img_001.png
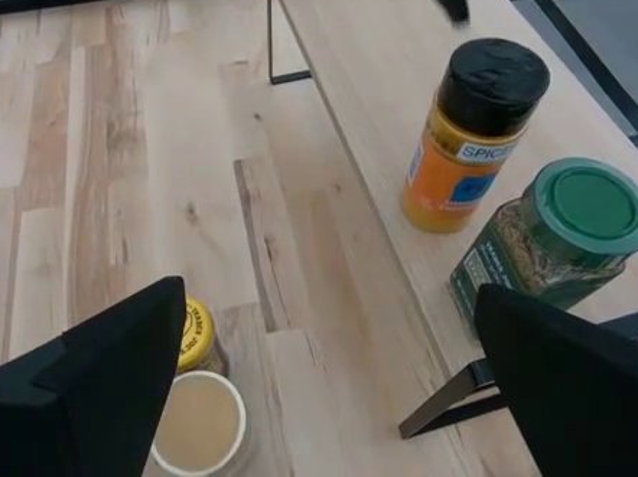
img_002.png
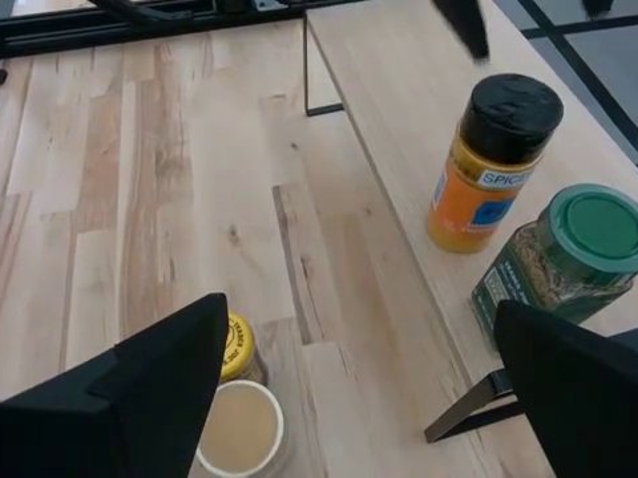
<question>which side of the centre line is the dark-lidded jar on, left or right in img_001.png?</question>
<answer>right</answer>
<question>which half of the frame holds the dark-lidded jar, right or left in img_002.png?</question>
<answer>right</answer>
